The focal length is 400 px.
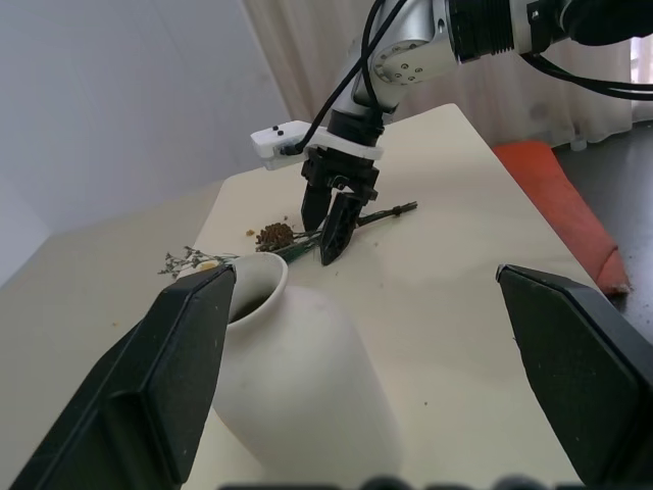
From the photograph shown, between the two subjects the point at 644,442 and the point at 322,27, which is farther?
the point at 322,27

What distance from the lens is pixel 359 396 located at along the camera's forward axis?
7.76 inches

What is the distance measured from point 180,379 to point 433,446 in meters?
0.210

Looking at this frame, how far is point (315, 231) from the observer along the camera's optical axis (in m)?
0.438

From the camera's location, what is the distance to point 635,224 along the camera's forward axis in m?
1.045

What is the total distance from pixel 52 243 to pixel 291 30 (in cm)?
96.0

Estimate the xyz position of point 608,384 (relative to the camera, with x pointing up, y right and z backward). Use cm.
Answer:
(-2.2, 4.6, -6.4)

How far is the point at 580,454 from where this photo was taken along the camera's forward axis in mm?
72

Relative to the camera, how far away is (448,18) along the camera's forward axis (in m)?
0.287

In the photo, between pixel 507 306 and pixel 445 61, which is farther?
pixel 445 61

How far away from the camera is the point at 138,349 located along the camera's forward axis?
6.5 centimetres

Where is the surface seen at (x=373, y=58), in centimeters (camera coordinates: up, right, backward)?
(15.3, 3.8, -32.2)

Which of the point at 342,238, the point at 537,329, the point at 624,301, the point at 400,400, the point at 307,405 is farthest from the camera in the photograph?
the point at 624,301

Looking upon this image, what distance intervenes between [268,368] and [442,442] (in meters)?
0.128

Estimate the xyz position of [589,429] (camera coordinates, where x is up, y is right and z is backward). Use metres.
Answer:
(-0.032, 0.046, -0.069)

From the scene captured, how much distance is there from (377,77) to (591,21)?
154 mm

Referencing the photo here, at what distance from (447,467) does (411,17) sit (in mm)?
306

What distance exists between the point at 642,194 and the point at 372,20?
117.1 cm

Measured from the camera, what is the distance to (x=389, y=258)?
1.267 ft

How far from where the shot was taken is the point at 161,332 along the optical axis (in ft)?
0.222

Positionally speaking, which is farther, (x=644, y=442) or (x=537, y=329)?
(x=537, y=329)

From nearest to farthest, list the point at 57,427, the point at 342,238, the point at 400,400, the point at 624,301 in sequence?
1. the point at 57,427
2. the point at 400,400
3. the point at 342,238
4. the point at 624,301

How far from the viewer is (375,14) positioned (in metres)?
0.317
